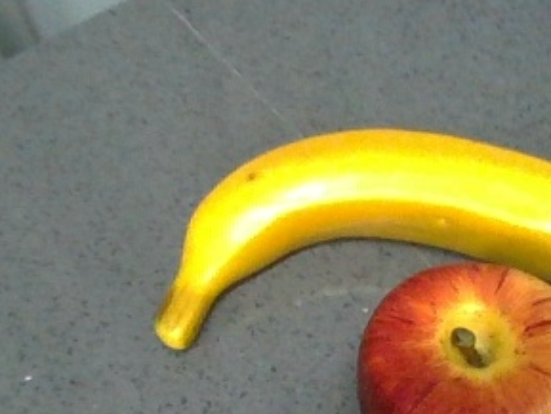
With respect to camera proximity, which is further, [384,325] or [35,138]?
[35,138]

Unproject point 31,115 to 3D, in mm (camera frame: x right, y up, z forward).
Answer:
(-127, 48, 392)

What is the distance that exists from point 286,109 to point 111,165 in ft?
0.287

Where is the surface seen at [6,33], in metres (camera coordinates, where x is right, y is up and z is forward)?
(-0.157, 0.101, 0.442)

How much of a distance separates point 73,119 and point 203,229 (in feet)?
0.434

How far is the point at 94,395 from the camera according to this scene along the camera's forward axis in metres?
0.279

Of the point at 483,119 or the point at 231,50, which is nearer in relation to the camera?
the point at 483,119

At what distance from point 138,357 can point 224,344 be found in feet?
0.111

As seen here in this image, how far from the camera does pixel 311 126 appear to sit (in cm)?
36.1

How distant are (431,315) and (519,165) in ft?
0.280

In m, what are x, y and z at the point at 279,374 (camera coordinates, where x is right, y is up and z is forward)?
(0.001, -0.062, 0.278)

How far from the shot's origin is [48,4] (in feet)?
1.450

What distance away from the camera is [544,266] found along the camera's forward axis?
0.276 metres

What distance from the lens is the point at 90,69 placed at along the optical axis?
411mm

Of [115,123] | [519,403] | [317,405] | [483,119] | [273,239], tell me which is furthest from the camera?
[115,123]

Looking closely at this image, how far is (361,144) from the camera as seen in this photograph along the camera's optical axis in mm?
297

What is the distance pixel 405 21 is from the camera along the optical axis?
0.402 metres

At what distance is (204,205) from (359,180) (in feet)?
0.195

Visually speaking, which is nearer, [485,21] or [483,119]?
[483,119]

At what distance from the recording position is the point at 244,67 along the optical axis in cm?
39.6

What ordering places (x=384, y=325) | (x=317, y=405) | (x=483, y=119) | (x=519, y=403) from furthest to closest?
(x=483, y=119), (x=317, y=405), (x=384, y=325), (x=519, y=403)

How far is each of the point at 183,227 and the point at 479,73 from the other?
15.5 centimetres

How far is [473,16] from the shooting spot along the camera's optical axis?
15.63 inches
